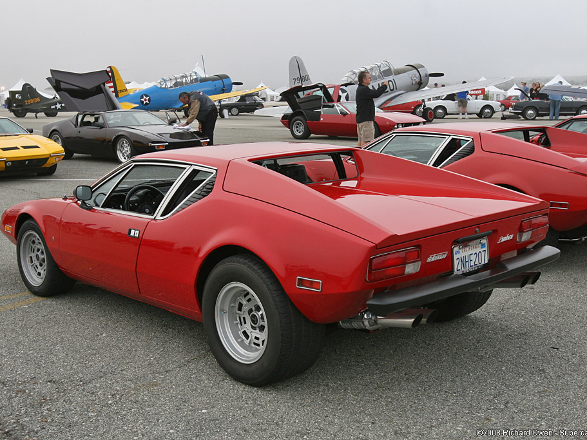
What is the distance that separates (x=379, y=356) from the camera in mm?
3645

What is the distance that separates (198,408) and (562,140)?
6.02 meters

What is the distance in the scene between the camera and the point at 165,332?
4087 mm

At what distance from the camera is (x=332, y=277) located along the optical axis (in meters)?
2.84

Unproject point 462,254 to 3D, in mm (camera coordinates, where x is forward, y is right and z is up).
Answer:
(3178, 887, -179)

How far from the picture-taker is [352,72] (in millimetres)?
27411

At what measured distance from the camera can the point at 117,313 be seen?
14.6 feet

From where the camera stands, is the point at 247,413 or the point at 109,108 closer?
the point at 247,413

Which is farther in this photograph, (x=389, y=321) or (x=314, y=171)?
(x=314, y=171)

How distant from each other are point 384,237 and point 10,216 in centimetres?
354

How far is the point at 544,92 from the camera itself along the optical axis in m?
33.3

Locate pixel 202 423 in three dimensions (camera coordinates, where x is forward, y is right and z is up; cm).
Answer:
(290, -44, -98)

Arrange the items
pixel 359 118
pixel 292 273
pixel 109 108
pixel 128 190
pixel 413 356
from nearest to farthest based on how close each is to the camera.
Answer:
pixel 292 273 → pixel 413 356 → pixel 128 190 → pixel 359 118 → pixel 109 108

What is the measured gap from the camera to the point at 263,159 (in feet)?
12.4

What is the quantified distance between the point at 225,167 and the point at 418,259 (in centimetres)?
129

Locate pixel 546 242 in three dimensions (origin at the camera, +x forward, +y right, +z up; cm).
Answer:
(549, 229, -20)

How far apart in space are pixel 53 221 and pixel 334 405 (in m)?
2.67

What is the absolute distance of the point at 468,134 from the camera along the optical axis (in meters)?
6.28

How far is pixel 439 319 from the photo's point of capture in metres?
4.13

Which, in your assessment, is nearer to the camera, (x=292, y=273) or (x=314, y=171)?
(x=292, y=273)

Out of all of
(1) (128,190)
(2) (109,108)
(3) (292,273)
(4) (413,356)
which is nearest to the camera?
(3) (292,273)

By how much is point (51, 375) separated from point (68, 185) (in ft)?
27.0

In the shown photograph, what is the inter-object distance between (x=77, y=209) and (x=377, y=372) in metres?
2.46
